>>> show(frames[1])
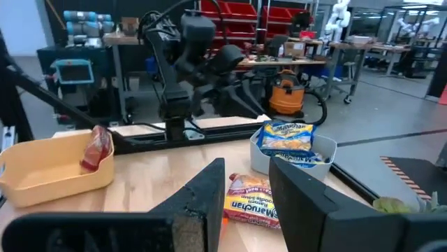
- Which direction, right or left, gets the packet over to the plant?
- right
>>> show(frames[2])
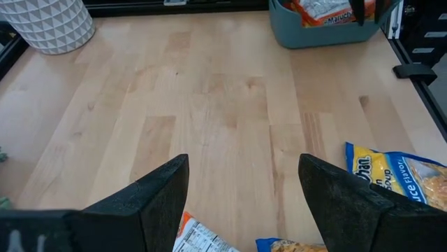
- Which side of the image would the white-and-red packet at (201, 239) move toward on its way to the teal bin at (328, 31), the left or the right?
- right
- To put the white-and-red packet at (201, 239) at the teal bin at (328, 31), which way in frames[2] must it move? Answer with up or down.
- up
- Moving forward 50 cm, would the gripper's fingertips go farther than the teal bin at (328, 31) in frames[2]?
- yes
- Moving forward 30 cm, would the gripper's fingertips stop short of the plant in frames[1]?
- no
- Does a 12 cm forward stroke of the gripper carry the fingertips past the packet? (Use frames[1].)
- no
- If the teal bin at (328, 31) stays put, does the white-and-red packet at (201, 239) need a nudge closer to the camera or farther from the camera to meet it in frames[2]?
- farther
